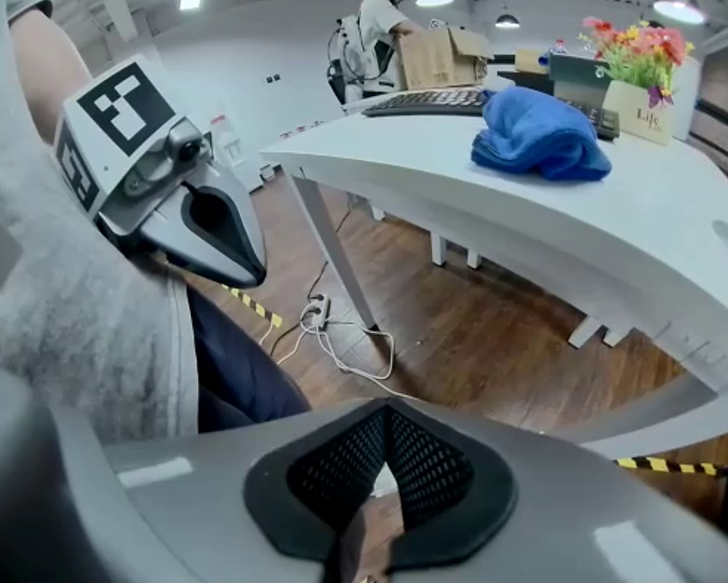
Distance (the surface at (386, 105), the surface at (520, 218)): 40 cm
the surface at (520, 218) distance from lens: 11 cm
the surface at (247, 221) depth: 18 cm
